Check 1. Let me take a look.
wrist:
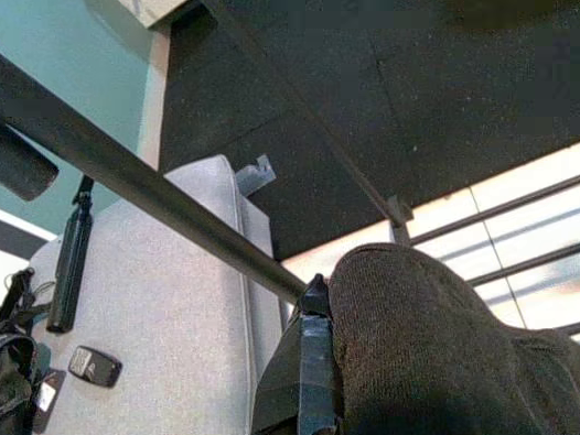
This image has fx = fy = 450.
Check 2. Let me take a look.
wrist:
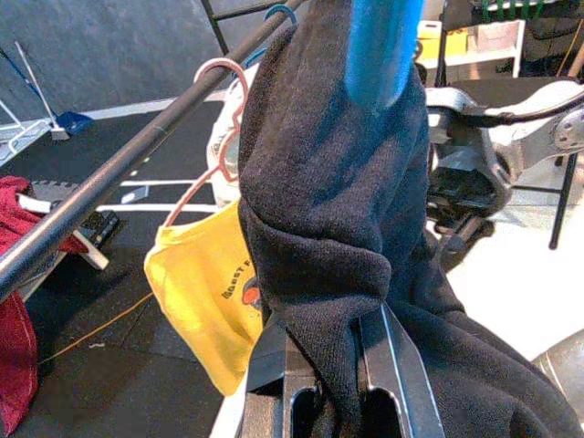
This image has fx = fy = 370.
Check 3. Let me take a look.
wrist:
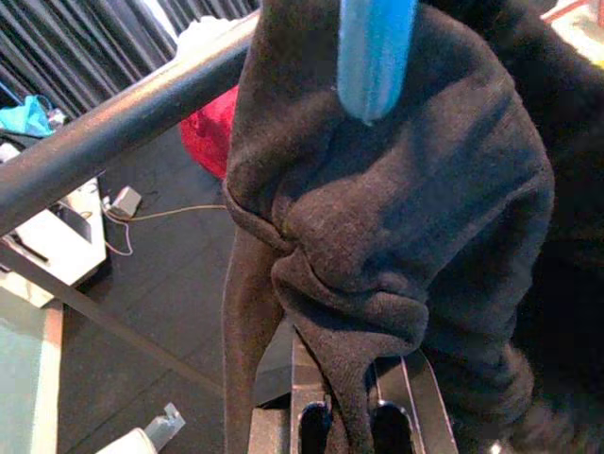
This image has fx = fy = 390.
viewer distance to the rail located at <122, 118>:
14.7 centimeters
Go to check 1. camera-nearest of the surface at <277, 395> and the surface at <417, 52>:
The surface at <277, 395>
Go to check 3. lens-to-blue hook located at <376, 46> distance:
6.0 centimeters
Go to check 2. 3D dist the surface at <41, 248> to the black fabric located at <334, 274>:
22.9 centimeters
